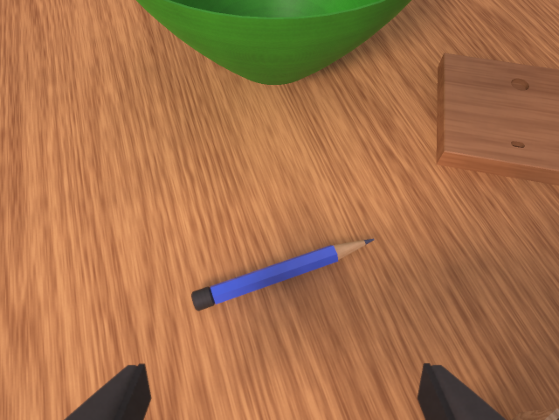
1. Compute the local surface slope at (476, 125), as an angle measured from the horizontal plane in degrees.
About 0°.
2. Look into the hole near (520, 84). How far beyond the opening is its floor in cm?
About 0.3 cm.
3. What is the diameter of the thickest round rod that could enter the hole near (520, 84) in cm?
About 1.0 cm.
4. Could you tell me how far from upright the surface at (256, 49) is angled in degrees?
About 28°.
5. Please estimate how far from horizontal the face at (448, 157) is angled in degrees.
About 90°.
